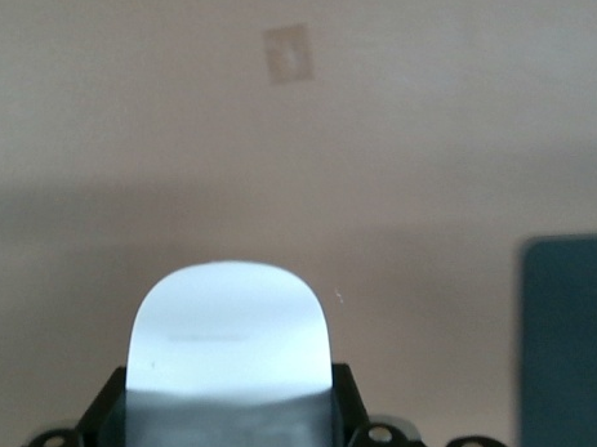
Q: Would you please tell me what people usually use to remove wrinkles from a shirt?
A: A clothes iron
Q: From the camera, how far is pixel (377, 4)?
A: 10.1 in
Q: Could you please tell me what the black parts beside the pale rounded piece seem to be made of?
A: Probably plastic
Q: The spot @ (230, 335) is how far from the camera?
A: 5.6 in
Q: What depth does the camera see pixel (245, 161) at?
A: 10.5 in
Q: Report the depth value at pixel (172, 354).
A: 5.5 in
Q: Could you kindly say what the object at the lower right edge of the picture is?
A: It is a dark teal, flat-looking object with a rounded corner, only partly in view, so I can't tell exactly what it is.
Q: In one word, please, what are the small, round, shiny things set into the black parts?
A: Screws
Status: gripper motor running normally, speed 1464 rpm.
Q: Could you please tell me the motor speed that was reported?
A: 1464 rpm
